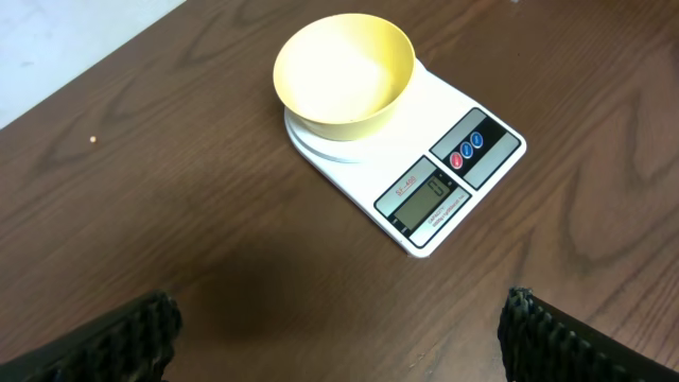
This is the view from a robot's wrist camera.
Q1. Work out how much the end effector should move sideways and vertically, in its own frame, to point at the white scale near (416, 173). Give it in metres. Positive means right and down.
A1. 0.065, 0.047

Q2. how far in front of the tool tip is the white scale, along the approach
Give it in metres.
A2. 0.208

